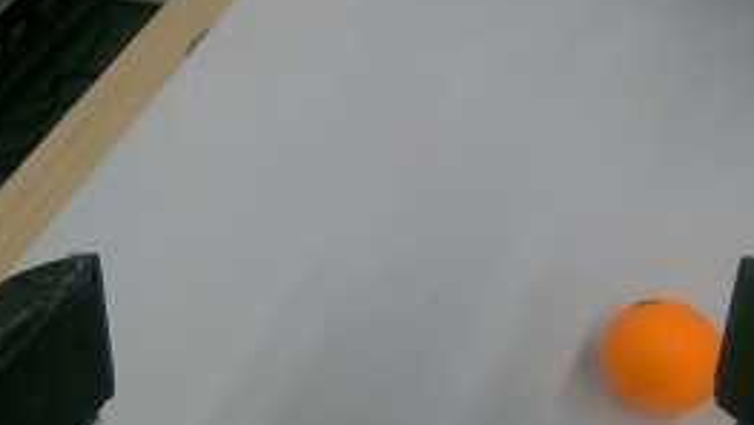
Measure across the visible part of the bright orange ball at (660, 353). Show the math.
Real span ≈ 3.8 cm
Edges: (660, 300), (660, 412)
Apparent span = 412 - 300 = 112 px
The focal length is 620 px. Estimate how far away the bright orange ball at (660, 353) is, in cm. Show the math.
Depth = focal length · real span / apparent span = 620 · 3.8 / 112 = 21.0 cm
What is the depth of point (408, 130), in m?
0.344
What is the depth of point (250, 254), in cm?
32.8
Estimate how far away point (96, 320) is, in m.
0.082
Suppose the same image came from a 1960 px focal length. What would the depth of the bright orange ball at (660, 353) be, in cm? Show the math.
Depth = focal length · real span / apparent span = 1960 · 3.8 / 112 = 66.5 cm
